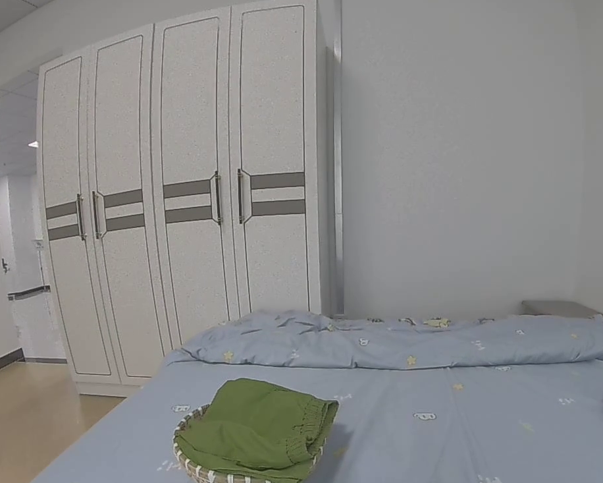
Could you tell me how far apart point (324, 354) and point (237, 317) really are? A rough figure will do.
around 70 cm

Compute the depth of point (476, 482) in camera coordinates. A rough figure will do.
around 43 cm

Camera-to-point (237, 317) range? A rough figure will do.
around 163 cm

